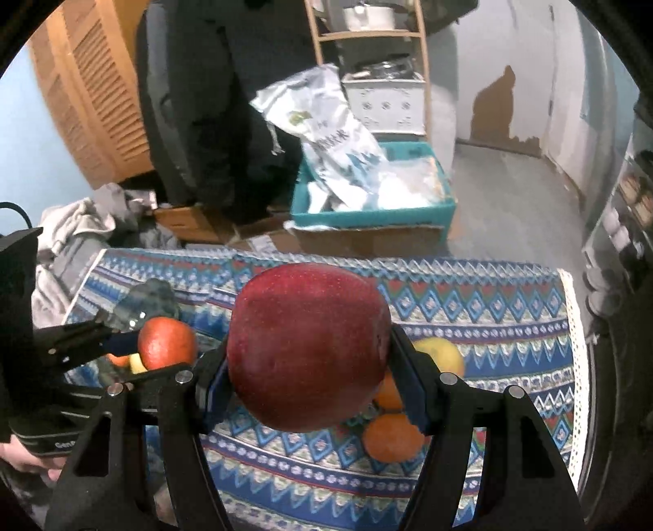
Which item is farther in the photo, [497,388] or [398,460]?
[497,388]

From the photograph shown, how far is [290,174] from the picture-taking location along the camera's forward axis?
643 mm

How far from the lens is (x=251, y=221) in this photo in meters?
0.908

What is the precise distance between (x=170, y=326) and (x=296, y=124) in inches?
18.26

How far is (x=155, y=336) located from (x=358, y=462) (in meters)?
0.253

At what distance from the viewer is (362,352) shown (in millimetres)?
82

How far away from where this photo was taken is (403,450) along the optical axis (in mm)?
187

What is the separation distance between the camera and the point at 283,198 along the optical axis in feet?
3.023

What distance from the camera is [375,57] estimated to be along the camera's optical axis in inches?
24.52

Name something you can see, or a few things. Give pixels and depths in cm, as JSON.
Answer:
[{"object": "big red apple", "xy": [306, 347], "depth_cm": 7.7}]

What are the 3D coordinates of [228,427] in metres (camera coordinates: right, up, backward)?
(-0.113, -0.212, -0.263)

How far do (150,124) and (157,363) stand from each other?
28.11 inches

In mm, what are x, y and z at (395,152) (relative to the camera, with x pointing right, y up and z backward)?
(219, 307, -623)

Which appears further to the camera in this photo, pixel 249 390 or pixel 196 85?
pixel 196 85

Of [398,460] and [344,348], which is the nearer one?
[344,348]

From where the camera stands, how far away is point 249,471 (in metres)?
0.223

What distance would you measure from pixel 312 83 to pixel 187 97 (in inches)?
11.42

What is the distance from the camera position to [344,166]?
51.5 cm
